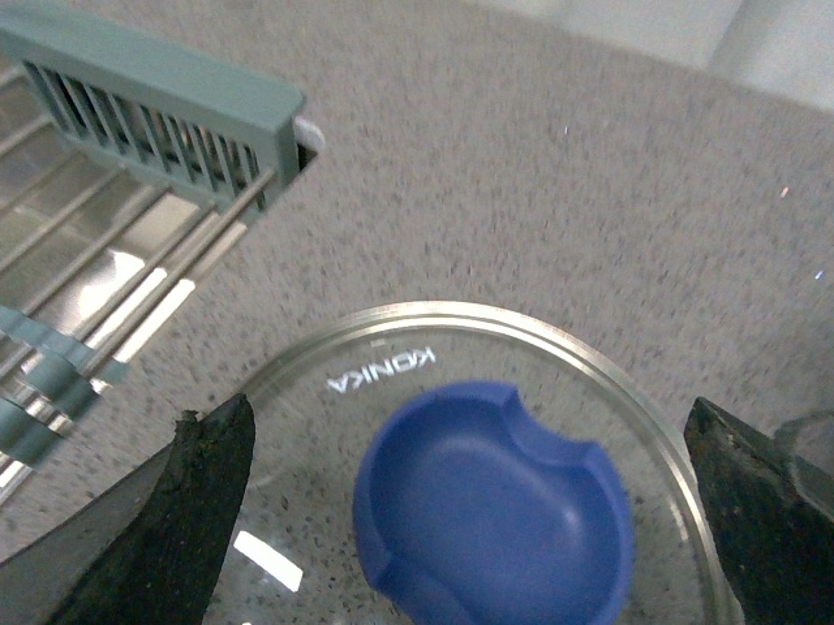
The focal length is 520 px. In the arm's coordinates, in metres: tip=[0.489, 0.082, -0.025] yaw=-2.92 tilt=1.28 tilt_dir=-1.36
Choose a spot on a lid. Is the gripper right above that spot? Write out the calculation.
Lid: pixel (326, 396)
Going straight down, the gripper lands at: (457, 458)
Offset right in the picture ≈ -0.036 m
Offset up in the picture ≈ 0.045 m
Picture right, in the arm's axes = (cos(yaw), sin(yaw)) = (cos(-2.92), sin(-2.92)) = (-0.976, -0.220)
Picture up, in the arm's axes = (-sin(yaw), cos(yaw)) = (0.220, -0.976)
Move = offset right × picture right + offset up × picture up = -0.036 × (-0.976, -0.220) + 0.045 × (0.220, -0.976) = (0.045, -0.036) m
New position = tip + move = (0.489, 0.082) + (0.045, -0.036) = (0.534, 0.046) m
Distance to move = √(0.045² + (-0.036)²) = 0.058 m
Lined up (within 0.02 m)? 0.058 ≥ 0.02, so no
